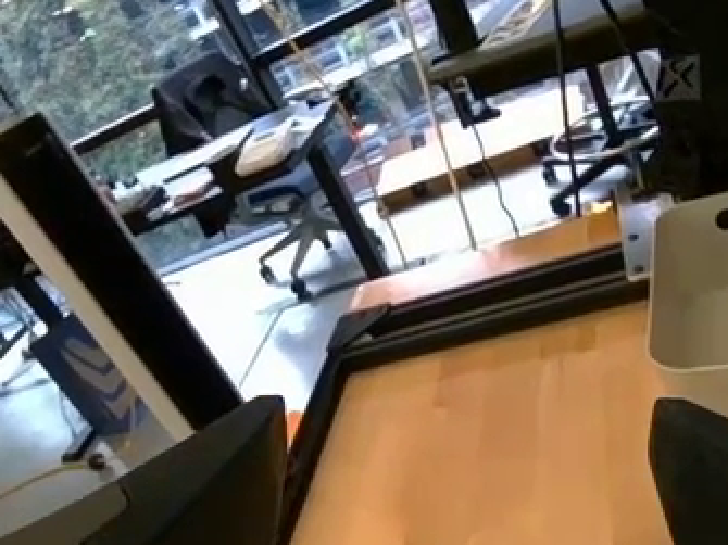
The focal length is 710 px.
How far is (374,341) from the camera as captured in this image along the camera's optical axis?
2.257 feet

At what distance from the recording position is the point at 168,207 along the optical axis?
6.759 ft

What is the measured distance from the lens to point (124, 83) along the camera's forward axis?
3.538 metres

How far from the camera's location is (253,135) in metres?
2.284

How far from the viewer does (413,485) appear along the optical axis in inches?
20.22

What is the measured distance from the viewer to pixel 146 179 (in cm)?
252.5

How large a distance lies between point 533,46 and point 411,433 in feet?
1.836

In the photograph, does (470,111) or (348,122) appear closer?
(470,111)

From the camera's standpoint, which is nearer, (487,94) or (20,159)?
(487,94)

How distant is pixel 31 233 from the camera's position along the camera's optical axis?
120.4 centimetres

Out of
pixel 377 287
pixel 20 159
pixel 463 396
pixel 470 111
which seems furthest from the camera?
pixel 20 159

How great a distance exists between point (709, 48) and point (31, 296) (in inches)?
107.45

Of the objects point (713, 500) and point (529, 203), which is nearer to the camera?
point (713, 500)

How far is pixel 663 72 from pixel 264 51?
3.112 meters

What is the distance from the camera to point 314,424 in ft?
2.025

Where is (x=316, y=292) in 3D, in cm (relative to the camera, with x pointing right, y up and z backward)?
(-20.3, -8.7, -304.8)

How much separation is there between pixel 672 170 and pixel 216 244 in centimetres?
333.4

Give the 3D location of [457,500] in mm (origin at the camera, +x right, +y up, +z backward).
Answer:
(65, -159, -482)

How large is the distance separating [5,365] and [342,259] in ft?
7.068

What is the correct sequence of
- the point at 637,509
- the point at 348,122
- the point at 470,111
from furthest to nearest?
the point at 348,122 > the point at 470,111 > the point at 637,509

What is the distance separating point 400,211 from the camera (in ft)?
10.134

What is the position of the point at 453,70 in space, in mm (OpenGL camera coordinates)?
(122, 274, -967)

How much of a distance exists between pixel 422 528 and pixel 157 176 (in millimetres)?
2162
